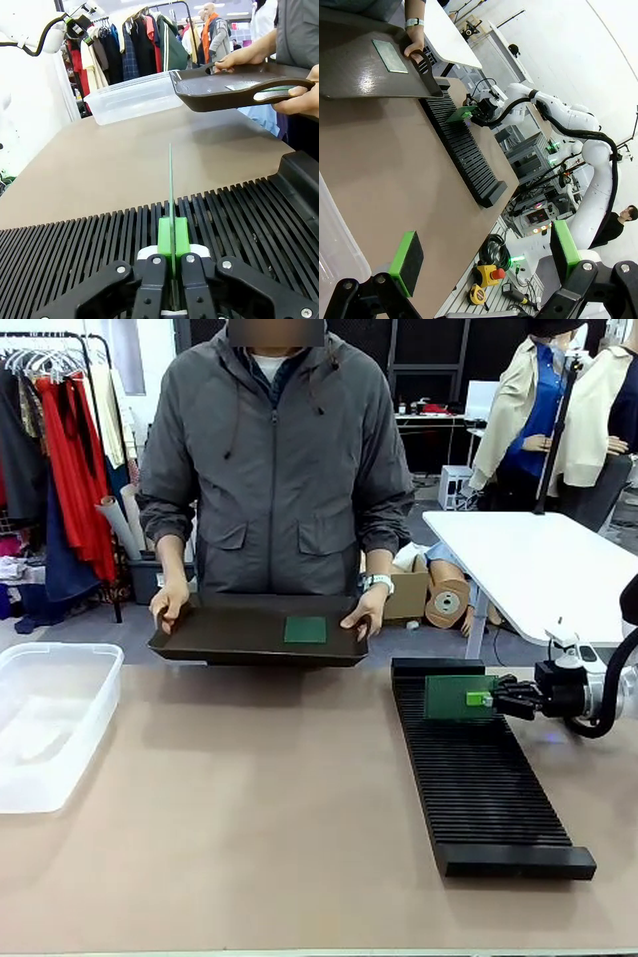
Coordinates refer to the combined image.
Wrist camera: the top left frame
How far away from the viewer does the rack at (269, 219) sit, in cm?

The rack at (269, 219) sits about 22 centimetres away.

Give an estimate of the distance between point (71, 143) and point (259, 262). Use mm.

Best guess: 620 millimetres.

